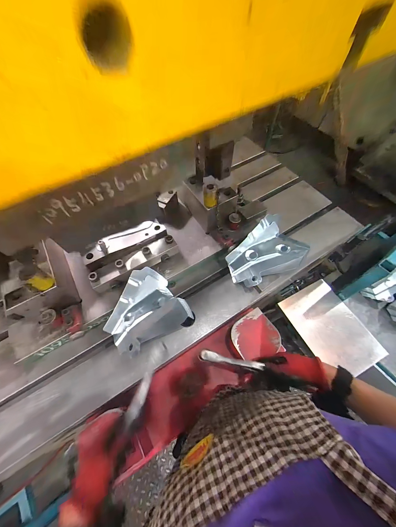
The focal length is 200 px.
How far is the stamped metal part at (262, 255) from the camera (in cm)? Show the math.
Edge pixels: (281, 234), (234, 283)
Actual size ≈ 20.3 cm
Size in the image = √((281 - 234)² + (283 - 234)²) = 68 px
Depth = focal length · actual size / size in the image = 200 · 20.3 / 68 = 59.7 cm
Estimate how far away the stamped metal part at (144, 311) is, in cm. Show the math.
Edge pixels: (117, 348), (185, 300)
Actual size ≈ 21.4 cm
Size in the image = √((185 - 117)² + (348 - 300)²) = 83 px
Depth = focal length · actual size / size in the image = 200 · 21.4 / 83 = 51.6 cm
